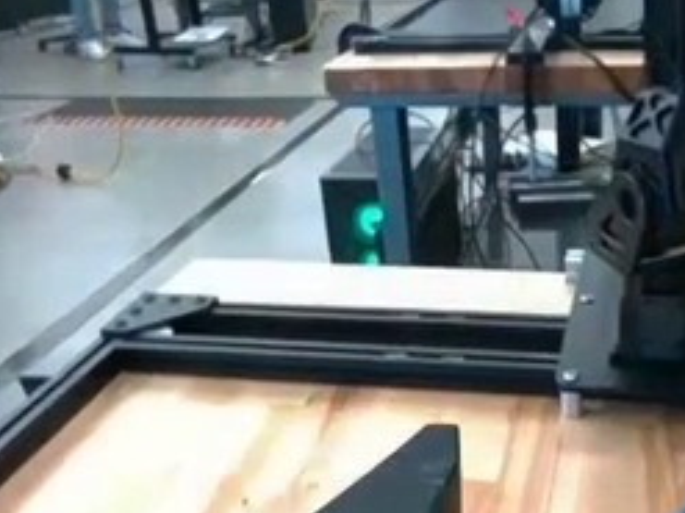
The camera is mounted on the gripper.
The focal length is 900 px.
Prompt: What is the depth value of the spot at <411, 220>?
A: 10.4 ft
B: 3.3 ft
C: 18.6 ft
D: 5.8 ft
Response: D

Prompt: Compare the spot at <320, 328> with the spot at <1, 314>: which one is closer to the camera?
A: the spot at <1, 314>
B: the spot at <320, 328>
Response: B

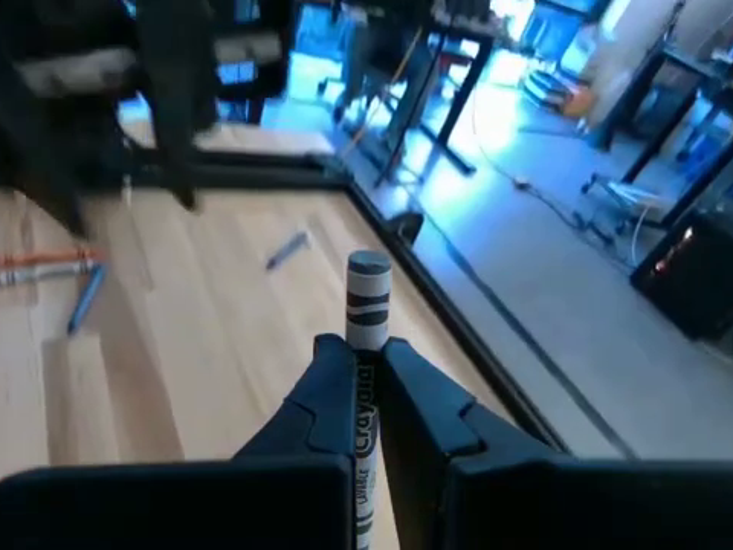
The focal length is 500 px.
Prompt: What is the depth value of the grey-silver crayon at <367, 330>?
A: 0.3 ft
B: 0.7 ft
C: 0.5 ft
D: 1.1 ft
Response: A

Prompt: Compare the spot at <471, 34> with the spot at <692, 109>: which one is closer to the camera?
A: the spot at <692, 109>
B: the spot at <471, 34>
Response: B

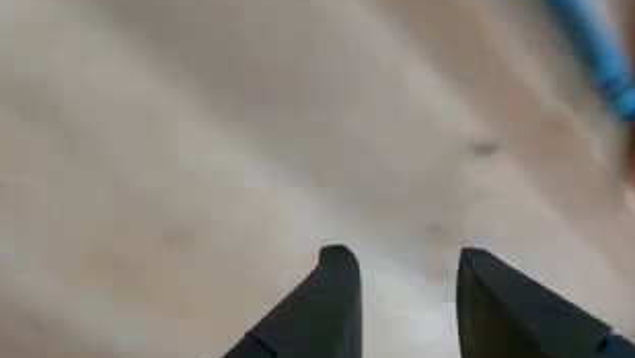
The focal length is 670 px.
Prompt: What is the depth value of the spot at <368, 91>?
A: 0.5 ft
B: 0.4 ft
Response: A

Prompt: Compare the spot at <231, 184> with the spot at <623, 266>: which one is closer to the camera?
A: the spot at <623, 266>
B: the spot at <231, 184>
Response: B

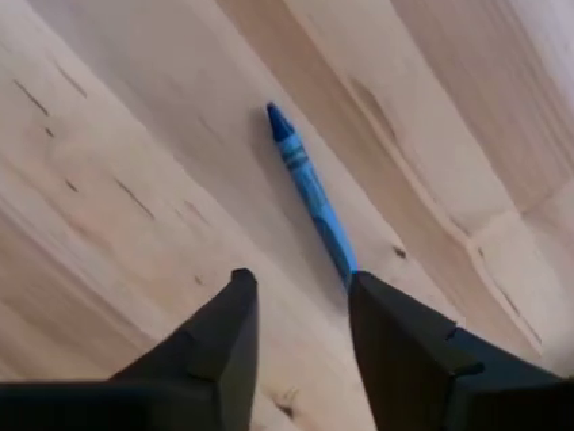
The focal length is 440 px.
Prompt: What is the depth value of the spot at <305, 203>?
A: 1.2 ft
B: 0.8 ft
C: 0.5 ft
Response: C

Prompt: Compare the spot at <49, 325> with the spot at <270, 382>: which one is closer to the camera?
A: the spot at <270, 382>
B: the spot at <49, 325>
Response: B

